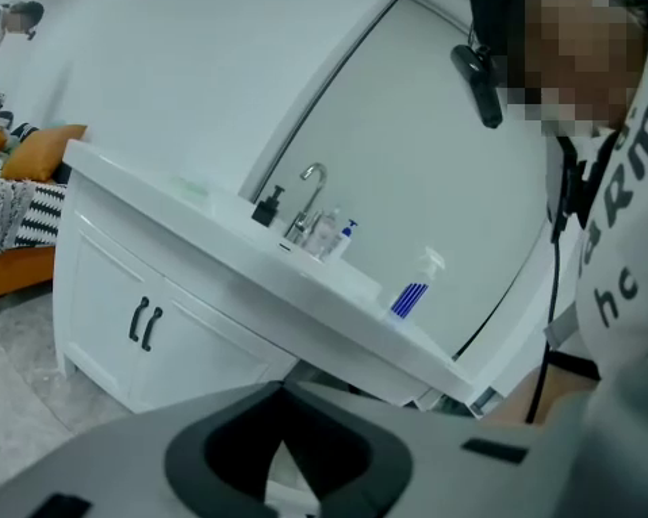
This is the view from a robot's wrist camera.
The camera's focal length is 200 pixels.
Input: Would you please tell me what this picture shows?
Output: It shows a tilted view of a white sink counter with a faucet, several bottles and a mirror behind it, with a gripper at the bottom, a person partly visible at the right and an orange cushion in the background at the left.
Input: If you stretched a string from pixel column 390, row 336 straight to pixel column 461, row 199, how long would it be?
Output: Measured point to point, pixel column 390, row 336 and pixel column 461, row 199 are 103.1 centimeters apart.
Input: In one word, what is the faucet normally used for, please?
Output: Washing
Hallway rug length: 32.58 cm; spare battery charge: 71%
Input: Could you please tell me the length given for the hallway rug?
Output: 32.58 cm
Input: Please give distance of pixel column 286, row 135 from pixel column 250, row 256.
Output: A string stretched from pixel column 286, row 135 to pixel column 250, row 256 would measure 80.4 centimeters.
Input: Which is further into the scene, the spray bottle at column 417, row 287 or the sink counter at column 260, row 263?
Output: Comparing how far the spray bottle at column 417, row 287 and the sink counter at column 260, row 263 are from the camera, the farther is the spray bottle.
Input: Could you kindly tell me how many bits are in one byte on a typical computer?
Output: Eight bits
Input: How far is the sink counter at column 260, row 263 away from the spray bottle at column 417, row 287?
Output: Taking depth into account, the sink counter at column 260, row 263 and the spray bottle at column 417, row 287 are 54.7 centimeters apart.
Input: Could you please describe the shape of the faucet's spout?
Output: The spout is curved, arching over like a hook.
